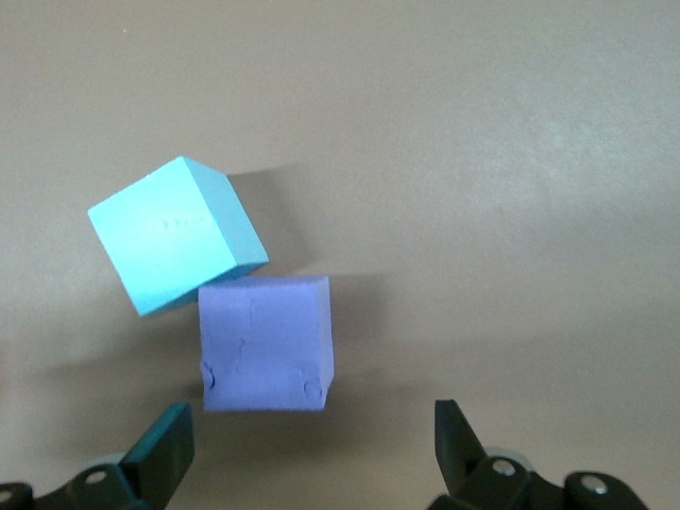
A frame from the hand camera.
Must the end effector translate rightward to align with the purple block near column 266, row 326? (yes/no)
No

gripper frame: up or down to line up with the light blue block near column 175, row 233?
You'd move up.

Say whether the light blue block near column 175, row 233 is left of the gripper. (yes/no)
Yes

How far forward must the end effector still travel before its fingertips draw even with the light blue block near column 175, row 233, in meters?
The light blue block near column 175, row 233: 0.046 m.

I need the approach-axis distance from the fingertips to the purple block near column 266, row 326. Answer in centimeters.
Close to 3.7 cm.

